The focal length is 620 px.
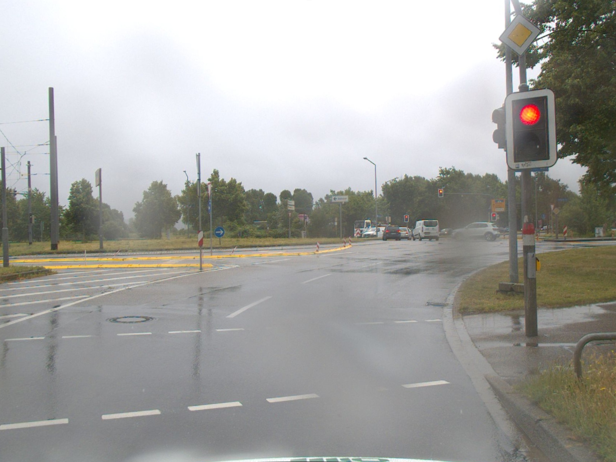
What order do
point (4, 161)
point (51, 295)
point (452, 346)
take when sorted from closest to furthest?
point (452, 346) → point (51, 295) → point (4, 161)

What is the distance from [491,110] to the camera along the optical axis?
28.7 ft

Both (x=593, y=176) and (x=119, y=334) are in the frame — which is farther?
(x=593, y=176)

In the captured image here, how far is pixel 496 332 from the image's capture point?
880 centimetres

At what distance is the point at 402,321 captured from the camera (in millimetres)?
10059

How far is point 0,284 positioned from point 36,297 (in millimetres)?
3346

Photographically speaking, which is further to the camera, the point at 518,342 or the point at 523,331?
the point at 523,331

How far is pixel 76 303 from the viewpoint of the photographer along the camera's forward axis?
11.9 m

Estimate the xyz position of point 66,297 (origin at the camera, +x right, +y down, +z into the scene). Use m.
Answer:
(-5.04, 1.32, 12.95)

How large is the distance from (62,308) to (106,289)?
323 centimetres

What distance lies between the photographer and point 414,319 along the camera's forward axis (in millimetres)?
10210

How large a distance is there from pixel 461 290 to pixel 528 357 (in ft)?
20.2

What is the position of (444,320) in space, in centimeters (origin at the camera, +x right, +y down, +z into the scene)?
(225, 140, 1024)

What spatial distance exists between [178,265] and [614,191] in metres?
16.3

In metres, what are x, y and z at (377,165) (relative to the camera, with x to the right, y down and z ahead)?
(5.07, -4.52, 45.20)

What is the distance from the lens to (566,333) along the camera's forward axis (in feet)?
28.1

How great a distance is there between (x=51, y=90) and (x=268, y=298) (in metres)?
26.7

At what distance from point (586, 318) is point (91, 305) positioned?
8663mm

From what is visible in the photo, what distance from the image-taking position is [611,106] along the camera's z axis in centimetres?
1512

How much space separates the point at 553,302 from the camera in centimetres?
1146

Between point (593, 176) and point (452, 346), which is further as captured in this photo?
point (593, 176)

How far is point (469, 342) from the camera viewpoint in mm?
8223

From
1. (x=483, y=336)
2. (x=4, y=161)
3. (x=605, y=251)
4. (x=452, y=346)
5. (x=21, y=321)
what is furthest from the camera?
(x=605, y=251)
